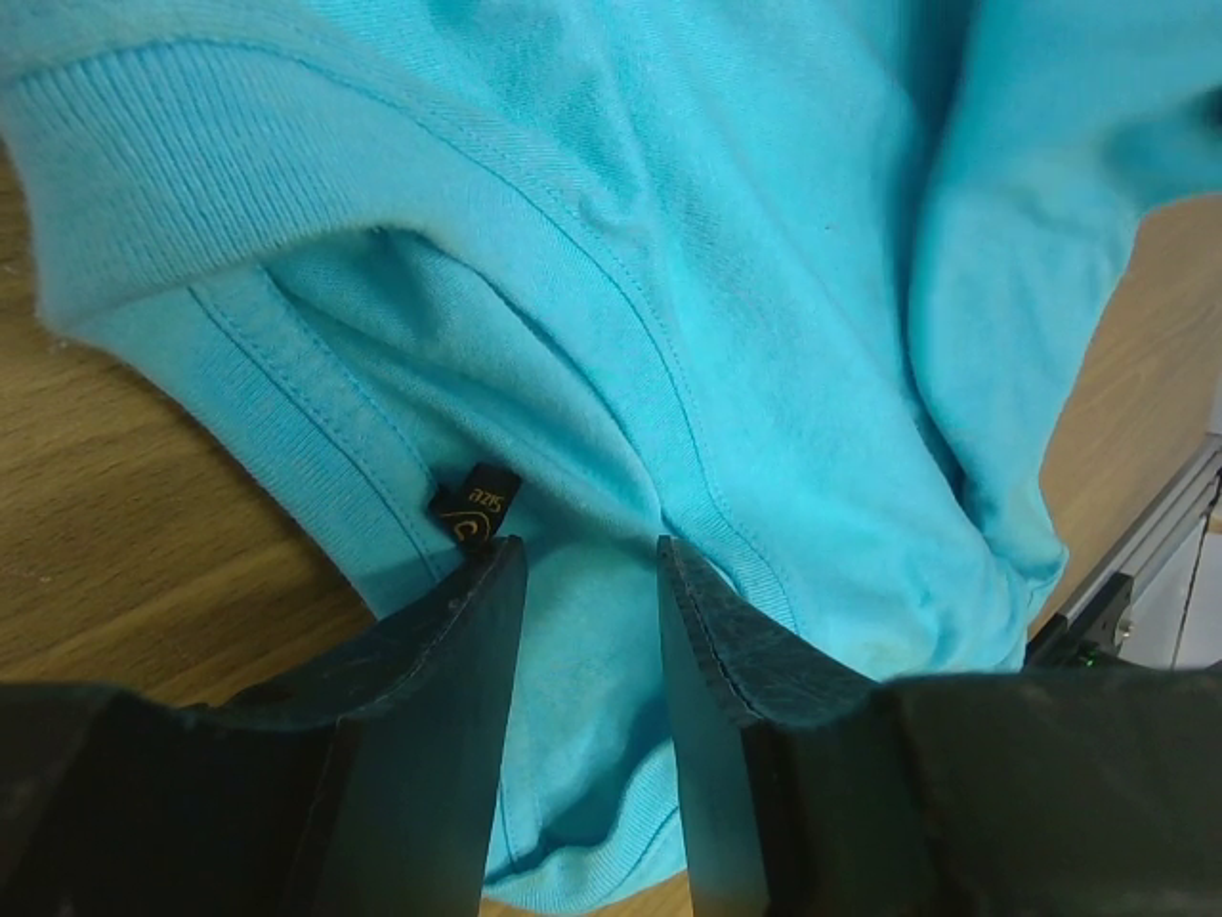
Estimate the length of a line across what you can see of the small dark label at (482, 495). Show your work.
Real size ≈ 1.5 cm
Opposite edges: (449, 530), (508, 470)
Apparent size = √((508 - 449)² + (530 - 470)²) = 84 px
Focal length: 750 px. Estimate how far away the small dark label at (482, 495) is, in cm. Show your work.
Depth = focal length · real size / apparent size = 750 · 1.5 / 84 = 13.4 cm
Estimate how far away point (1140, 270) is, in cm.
37.4
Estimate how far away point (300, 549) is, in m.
0.125
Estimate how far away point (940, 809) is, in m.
0.032
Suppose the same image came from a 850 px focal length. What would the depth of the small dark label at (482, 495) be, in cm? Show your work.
Depth = focal length · real size / apparent size = 850 · 1.5 / 84 = 15.2 cm
